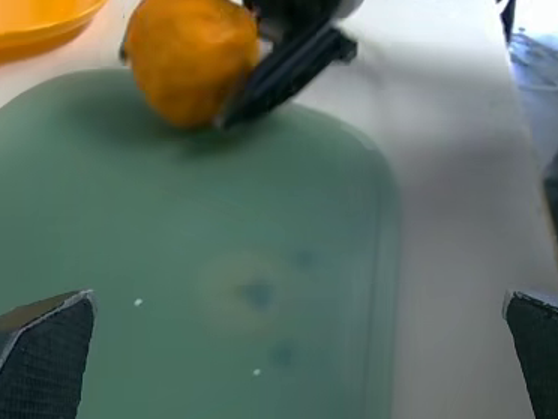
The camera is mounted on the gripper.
Input: Where along the depth axis is the surface at (272, 107), counting from the camera (cm)?
Output: 30.3 centimetres
Input: nearer the camera? the surface at (555, 254) or the surface at (411, 389)
Output: the surface at (411, 389)
Input: Would you say the surface at (368, 289) or the surface at (263, 140) is farther from the camera?
Output: the surface at (263, 140)
Input: What's the camera's distance to the surface at (540, 226) (cm)?
Output: 30.7 centimetres
Input: I'd like the distance from the camera to the surface at (500, 137). Give it in cm.
Output: 37.2 centimetres
Input: Estimate, in the real 3D scene, the distance from the surface at (555, 254) to the surface at (368, 289). Give it in cm.
Output: 10.7 centimetres
Input: how far is it the surface at (263, 140) to the surface at (540, 226)
Give it in cm.
Output: 14.9 centimetres
Input: The surface at (411, 389) to the surface at (272, 107), how far (cm)?
Output: 15.6 centimetres
